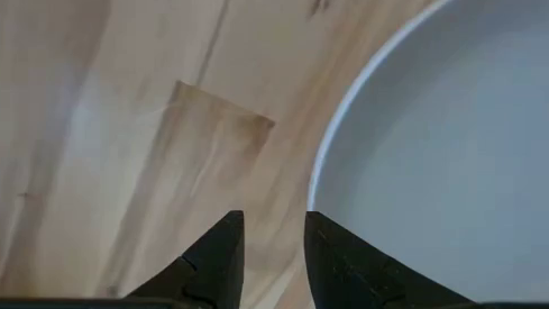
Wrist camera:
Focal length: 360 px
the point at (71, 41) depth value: 130 millimeters
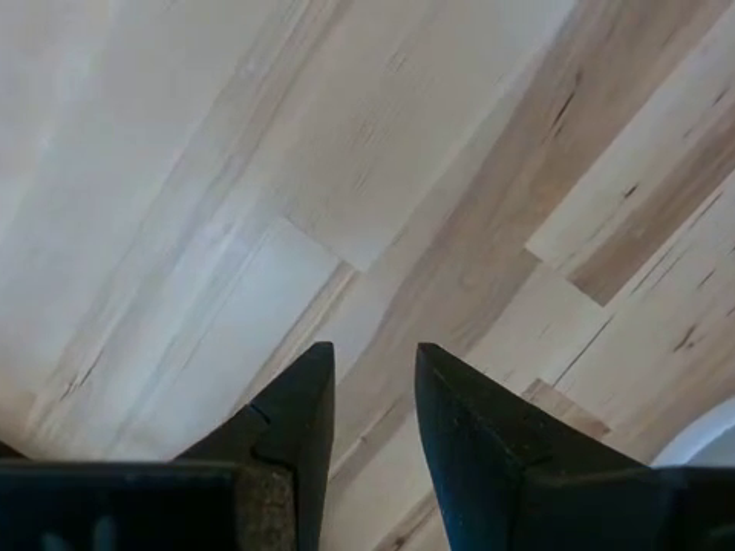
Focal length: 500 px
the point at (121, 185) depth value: 196 millimeters
